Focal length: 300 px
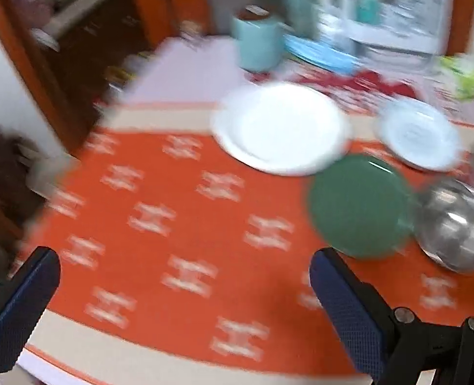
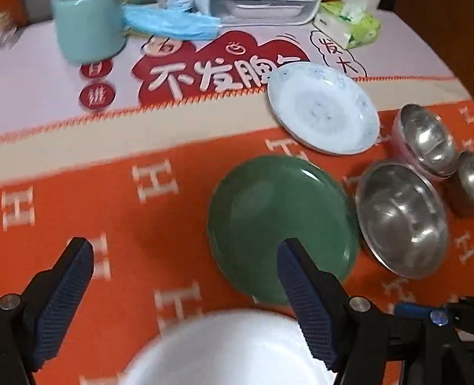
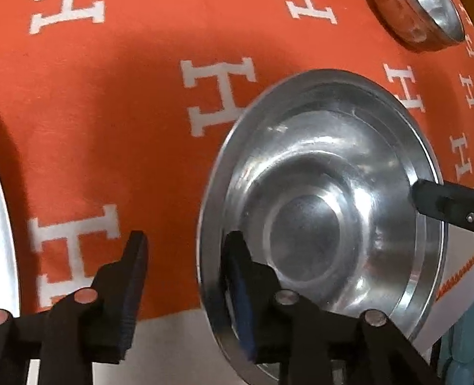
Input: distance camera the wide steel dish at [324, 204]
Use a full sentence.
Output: The depth at the wide steel dish at [324, 204] is 0.164 metres.
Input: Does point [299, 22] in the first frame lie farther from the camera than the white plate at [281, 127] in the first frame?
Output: Yes
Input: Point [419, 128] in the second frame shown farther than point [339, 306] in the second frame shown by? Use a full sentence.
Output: How much farther point [419, 128] in the second frame shown is than point [339, 306] in the second frame shown from the camera: 0.312 metres.
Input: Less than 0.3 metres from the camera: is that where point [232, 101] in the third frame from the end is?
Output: No
